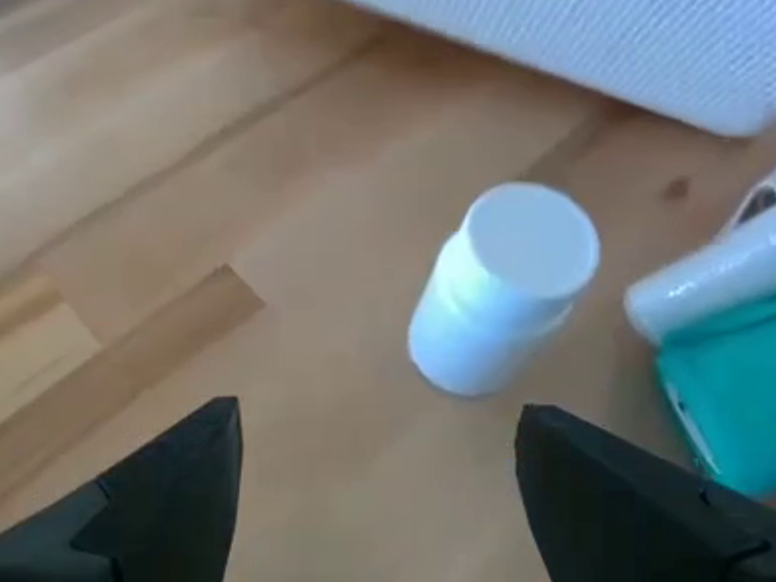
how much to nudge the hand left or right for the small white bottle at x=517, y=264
About 39 millimetres right.

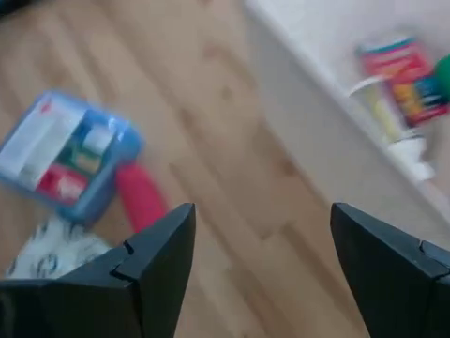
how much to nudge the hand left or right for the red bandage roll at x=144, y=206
About 131 millimetres left.

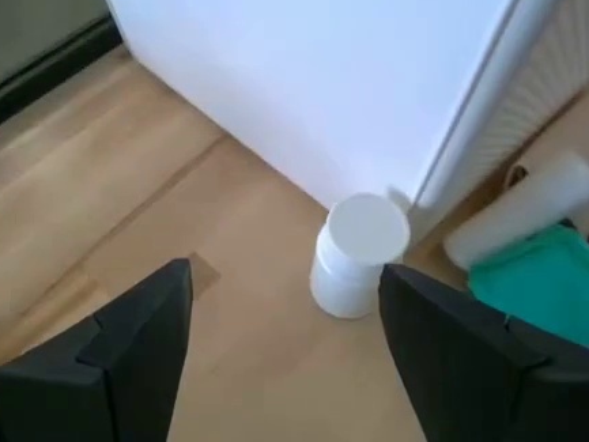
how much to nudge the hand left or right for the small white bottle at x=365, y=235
About 40 millimetres right.

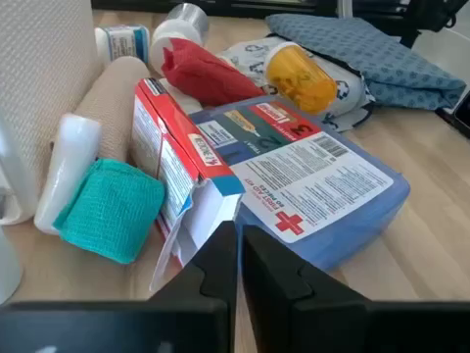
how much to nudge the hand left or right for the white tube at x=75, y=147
About 100 millimetres left.

